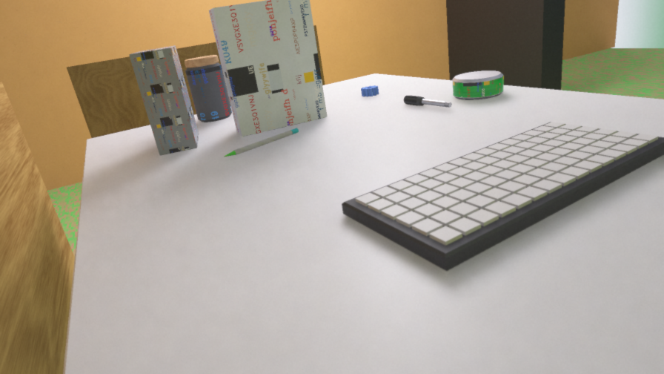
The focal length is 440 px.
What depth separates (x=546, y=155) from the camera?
0.42 m

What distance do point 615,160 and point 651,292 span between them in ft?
0.59

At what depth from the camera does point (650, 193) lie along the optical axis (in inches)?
14.09

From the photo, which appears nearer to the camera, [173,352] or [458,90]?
[173,352]

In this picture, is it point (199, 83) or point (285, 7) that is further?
point (199, 83)

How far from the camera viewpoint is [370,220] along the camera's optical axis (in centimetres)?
36.3

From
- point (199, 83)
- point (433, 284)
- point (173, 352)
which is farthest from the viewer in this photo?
point (199, 83)

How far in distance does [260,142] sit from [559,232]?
454mm

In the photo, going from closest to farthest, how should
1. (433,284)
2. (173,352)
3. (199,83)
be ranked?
(173,352) → (433,284) → (199,83)

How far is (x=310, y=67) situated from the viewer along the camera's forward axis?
2.468 feet

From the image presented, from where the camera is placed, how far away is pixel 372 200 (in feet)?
1.26

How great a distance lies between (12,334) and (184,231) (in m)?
0.27

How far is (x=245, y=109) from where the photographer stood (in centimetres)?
73.4

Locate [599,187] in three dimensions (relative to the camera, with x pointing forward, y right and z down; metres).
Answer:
(0.373, 0.228, 0.000)

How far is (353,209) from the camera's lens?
0.38m

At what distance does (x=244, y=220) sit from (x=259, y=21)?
40.5 centimetres

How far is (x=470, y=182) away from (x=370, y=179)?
0.390ft

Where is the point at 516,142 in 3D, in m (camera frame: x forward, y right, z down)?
(0.469, 0.197, -0.048)

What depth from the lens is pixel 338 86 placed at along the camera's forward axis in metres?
1.09

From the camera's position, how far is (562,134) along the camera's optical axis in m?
0.47

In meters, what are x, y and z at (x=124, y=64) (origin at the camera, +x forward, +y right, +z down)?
(1.235, -0.583, -0.343)

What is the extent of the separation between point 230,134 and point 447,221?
53.2 centimetres

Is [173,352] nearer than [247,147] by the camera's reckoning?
Yes
